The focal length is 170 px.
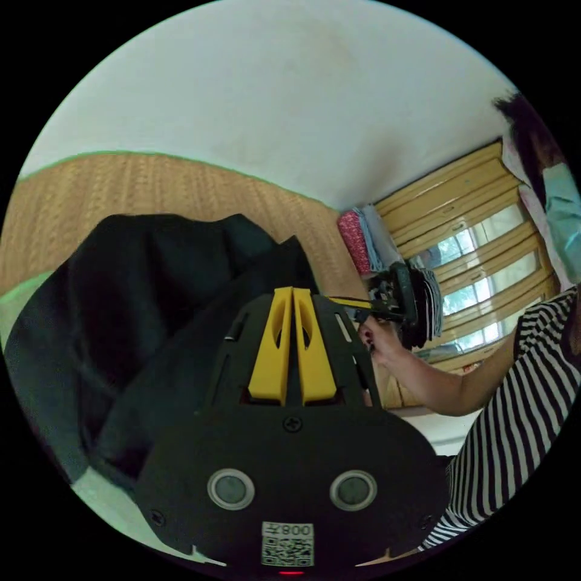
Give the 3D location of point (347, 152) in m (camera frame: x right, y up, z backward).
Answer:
(0.245, 0.665, -0.598)

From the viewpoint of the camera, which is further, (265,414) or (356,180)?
(356,180)

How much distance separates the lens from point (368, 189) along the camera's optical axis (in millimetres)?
973

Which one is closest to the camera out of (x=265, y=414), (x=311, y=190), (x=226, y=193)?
(x=265, y=414)

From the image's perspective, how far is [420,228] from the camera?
1.041m

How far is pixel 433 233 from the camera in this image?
39.22 inches

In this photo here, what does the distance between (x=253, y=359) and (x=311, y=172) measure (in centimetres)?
86.2

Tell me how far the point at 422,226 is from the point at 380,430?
1.500 meters

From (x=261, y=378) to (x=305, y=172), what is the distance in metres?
0.852

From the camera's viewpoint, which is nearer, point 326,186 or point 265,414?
point 265,414

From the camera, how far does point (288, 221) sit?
0.631 metres

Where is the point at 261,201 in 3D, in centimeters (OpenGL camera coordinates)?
(-11.7, 34.7, -55.7)

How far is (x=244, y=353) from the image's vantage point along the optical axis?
0.252 ft

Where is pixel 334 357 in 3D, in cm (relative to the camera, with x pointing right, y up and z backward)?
(1.9, -2.8, -7.6)

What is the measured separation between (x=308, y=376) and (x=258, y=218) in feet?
1.773

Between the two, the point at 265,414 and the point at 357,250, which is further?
the point at 357,250

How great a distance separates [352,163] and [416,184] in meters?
0.761

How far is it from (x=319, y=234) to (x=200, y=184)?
0.566 m

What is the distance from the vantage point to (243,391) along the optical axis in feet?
0.204

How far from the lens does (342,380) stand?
0.215 feet

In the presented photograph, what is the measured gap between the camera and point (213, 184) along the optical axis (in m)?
0.413

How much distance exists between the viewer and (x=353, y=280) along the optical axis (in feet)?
2.868

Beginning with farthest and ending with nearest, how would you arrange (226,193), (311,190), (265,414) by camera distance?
(311,190) > (226,193) > (265,414)
